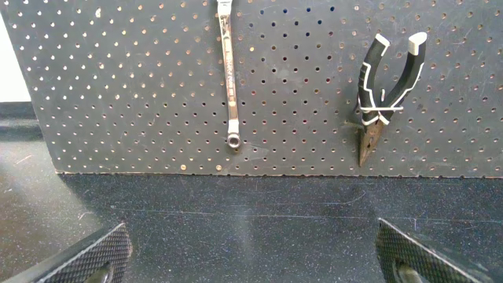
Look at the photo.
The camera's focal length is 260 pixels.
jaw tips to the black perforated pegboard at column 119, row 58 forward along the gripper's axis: 25.4 centimeters
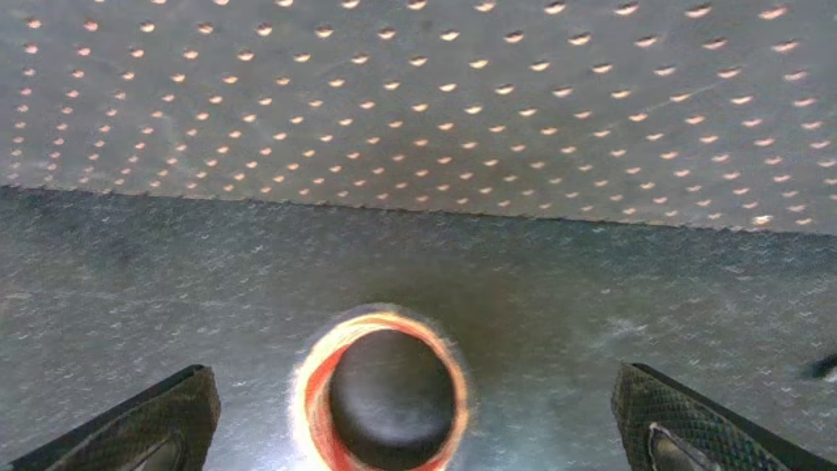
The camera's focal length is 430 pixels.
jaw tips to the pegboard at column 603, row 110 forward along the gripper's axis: 13.1 centimeters
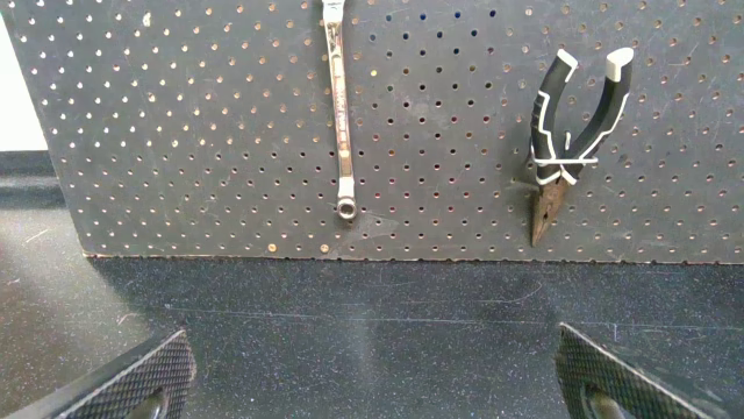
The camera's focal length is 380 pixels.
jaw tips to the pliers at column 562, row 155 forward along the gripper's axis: 23.8 centimeters
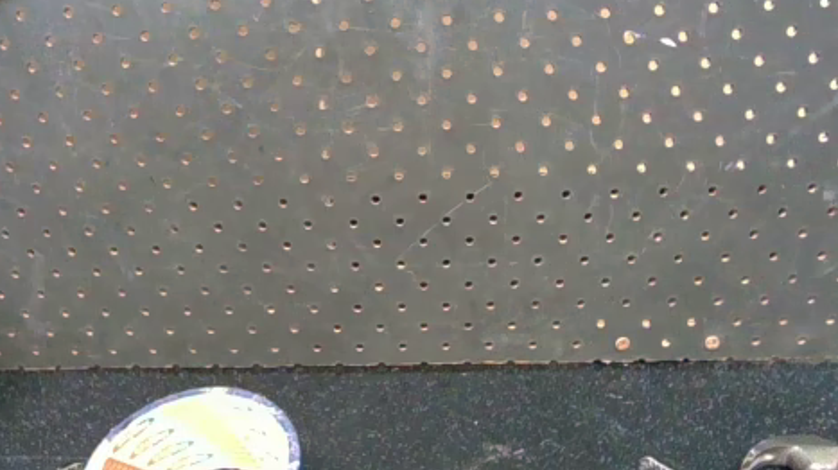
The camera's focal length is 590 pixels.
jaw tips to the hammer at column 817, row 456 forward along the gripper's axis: 12.8 centimeters
